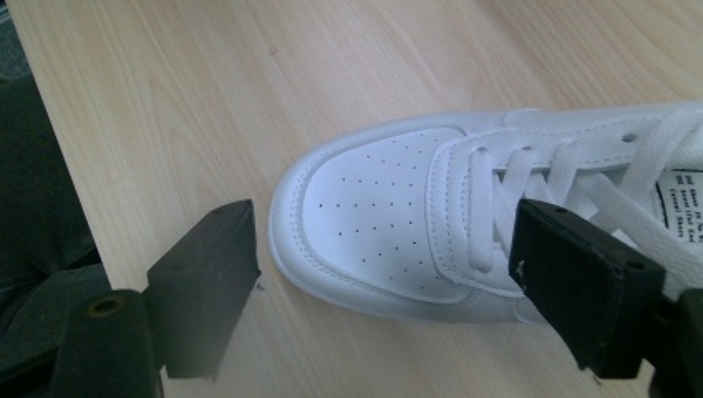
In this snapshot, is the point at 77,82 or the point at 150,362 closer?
the point at 150,362

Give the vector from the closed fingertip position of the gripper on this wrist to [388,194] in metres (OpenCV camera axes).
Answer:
(0.007, -0.008, 0.036)

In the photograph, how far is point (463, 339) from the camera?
191 mm

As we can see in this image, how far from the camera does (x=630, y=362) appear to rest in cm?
6.7

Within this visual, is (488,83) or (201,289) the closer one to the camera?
(201,289)

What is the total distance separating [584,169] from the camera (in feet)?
0.45

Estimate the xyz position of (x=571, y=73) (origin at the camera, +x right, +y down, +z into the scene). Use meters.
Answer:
(0.134, -0.076, 0.217)

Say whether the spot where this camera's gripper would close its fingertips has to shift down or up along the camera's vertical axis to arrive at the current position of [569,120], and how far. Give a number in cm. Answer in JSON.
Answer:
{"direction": "up", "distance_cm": 3.9}

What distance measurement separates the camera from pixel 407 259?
0.469 feet

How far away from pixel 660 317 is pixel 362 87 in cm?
19.2

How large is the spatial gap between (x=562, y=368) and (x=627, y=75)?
17.4 centimetres

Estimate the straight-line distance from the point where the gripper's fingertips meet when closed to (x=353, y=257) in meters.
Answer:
0.04

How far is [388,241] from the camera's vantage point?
145 millimetres

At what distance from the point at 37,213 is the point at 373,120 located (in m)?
0.35

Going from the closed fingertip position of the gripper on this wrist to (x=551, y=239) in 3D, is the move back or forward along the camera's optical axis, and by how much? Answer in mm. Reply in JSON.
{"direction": "back", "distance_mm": 32}

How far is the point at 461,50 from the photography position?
0.23 metres

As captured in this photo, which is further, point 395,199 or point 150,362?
point 395,199

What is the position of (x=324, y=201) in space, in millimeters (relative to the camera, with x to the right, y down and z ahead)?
(-11, 1, 154)

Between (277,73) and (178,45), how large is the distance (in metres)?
0.07

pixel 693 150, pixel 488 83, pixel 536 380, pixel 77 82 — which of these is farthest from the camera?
pixel 77 82

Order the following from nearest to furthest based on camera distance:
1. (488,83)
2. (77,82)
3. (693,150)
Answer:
(693,150)
(488,83)
(77,82)

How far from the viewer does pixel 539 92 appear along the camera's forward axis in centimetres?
21.6

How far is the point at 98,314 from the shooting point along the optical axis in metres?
0.06

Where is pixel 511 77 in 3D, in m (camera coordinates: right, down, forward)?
(0.098, -0.074, 0.220)

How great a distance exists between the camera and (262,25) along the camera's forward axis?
24.1cm

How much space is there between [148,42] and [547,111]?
263 mm
